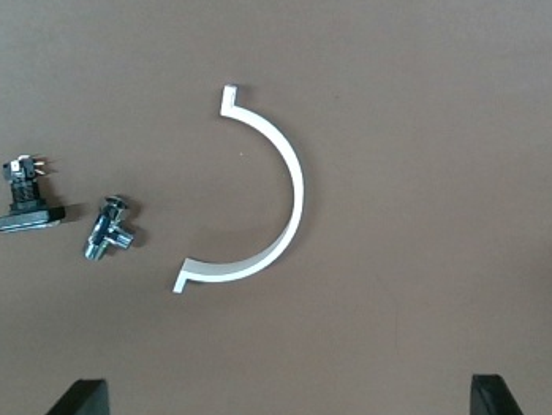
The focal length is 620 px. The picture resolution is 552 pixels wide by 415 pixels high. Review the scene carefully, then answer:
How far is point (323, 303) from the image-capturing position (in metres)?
0.597

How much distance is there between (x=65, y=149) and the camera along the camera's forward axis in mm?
574

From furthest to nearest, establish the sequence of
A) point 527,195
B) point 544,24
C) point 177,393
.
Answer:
1. point 177,393
2. point 527,195
3. point 544,24

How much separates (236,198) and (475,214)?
8.80 inches

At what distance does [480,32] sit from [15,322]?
515 mm

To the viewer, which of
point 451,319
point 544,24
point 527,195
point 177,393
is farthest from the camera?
point 177,393

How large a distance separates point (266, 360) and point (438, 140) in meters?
0.271

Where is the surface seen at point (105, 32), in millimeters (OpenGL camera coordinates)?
(-149, 154, -543)

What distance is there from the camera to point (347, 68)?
1.758ft

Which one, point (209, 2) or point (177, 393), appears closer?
point (209, 2)

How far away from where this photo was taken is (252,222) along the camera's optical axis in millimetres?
580

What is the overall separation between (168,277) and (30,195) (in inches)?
5.68

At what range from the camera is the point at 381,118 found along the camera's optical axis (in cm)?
54.5

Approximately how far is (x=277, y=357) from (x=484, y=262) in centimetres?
22.1

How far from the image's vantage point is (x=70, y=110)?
56.4 centimetres

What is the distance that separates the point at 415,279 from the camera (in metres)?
0.584

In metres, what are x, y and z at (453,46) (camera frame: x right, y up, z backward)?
(0.157, 0.142, -0.523)

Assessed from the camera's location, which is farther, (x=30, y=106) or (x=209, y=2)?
(x=30, y=106)

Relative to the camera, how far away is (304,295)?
0.596 metres

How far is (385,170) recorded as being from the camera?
1.831 ft

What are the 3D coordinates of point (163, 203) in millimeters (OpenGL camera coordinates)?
(-103, 5, -581)

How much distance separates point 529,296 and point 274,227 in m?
0.255

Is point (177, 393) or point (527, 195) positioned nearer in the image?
point (527, 195)
